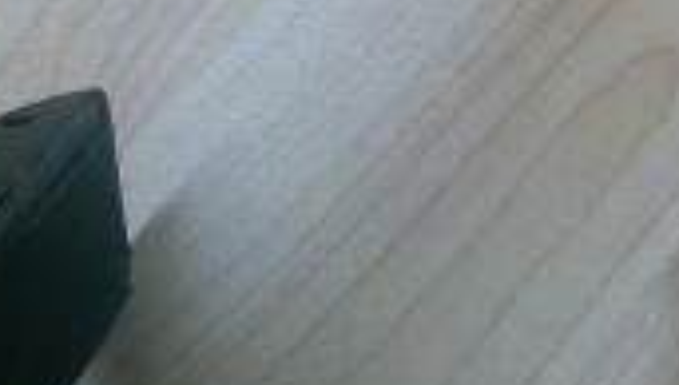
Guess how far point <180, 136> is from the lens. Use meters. Somewhere near 0.110 m.
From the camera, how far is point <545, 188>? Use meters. It's about 0.103 m away.
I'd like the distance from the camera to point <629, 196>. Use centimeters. 10.2 cm or so.
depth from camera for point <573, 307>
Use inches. Maybe 3.8 in.
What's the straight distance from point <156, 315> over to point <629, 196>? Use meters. roughly 0.057 m
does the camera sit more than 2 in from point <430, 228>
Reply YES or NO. YES
